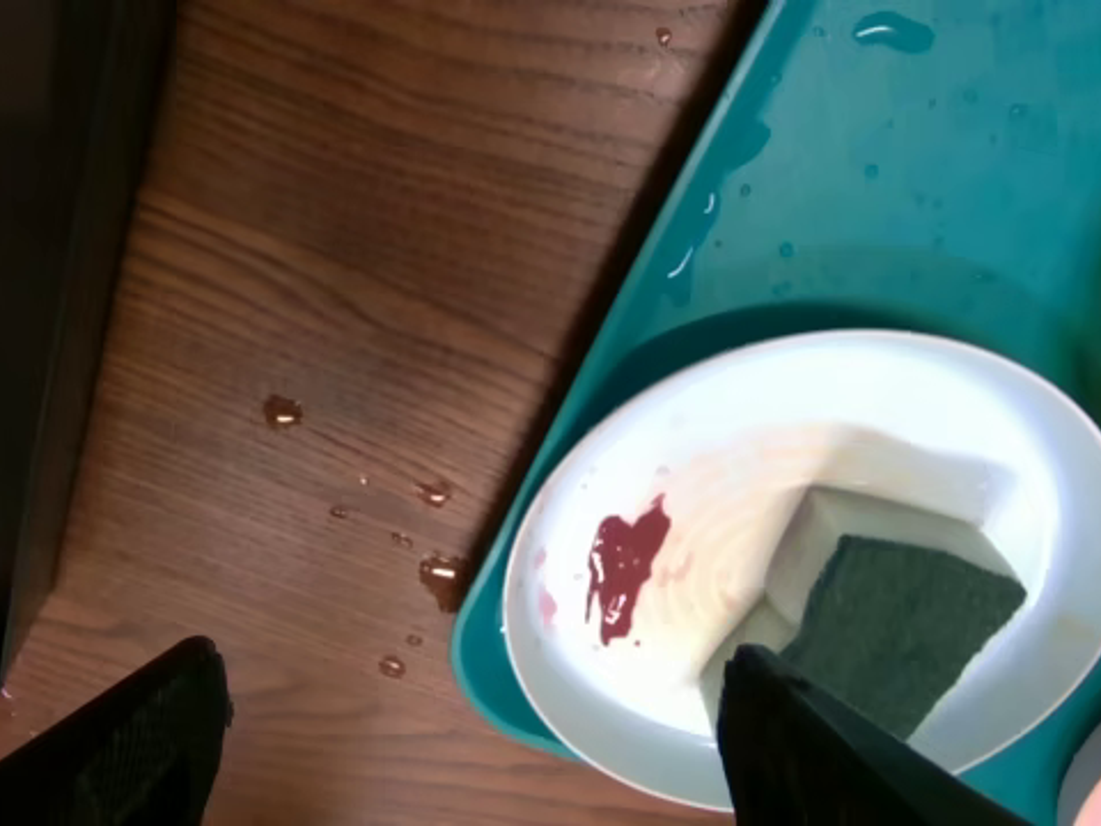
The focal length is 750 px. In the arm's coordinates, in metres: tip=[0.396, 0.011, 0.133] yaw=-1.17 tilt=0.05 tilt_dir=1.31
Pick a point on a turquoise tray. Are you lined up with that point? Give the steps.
Turquoise tray: pixel (941, 184)
Where the gripper would land: (490, 336)
Error right in the picture ≈ 0.118 m
Error up in the picture ≈ 0.047 m
Picture right, in the arm's axes = (cos(yaw), sin(yaw)) = (cos(-1.17), sin(-1.17)) = (0.390, -0.921)
Picture up, in the arm's axes = (-sin(yaw), cos(yaw)) = (0.921, 0.390)
Move = error right · picture right + error up · picture up = 0.118 · (0.390, -0.921) + 0.047 · (0.921, 0.390) = (0.089, -0.090) m
Goal = tip + move = (0.396, 0.011) + (0.089, -0.090) = (0.485, -0.079) m
Distance to move = √(0.089² + (-0.090)²) = 0.127 m
Lined up (within 0.02 m)? 0.127 ≥ 0.02, so no
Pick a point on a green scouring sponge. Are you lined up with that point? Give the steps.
Green scouring sponge: pixel (907, 606)
Where the gripper would land: (490, 336)
Error right in the picture ≈ 0.122 m
Error up in the picture ≈ -0.066 m
Picture right, in the arm's axes = (cos(yaw), sin(yaw)) = (cos(-1.17), sin(-1.17)) = (0.390, -0.921)
Picture up, in the arm's axes = (-sin(yaw), cos(yaw)) = (0.921, 0.390)
Move = error right · picture right + error up · picture up = 0.122 · (0.390, -0.921) + (-0.066) · (0.921, 0.390) = (-0.013, -0.138) m
Goal = tip + move = (0.396, 0.011) + (-0.013, -0.138) = (0.383, -0.127) m
Distance to move = √((-0.013)² + (-0.138)²) = 0.139 m
Lined up (within 0.02 m)? 0.139 ≥ 0.02, so no
